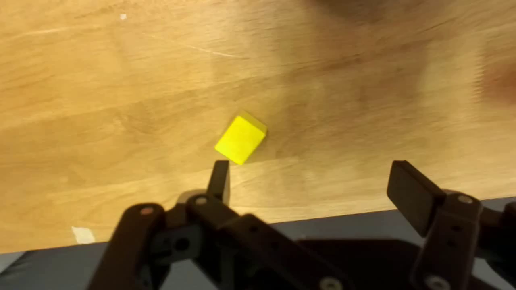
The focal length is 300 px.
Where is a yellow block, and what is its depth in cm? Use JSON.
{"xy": [240, 139], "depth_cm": 24.1}
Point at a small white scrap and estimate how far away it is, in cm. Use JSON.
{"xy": [83, 235], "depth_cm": 33.7}
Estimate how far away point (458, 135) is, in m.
0.241
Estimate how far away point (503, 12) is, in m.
0.203
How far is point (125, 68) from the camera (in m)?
0.249
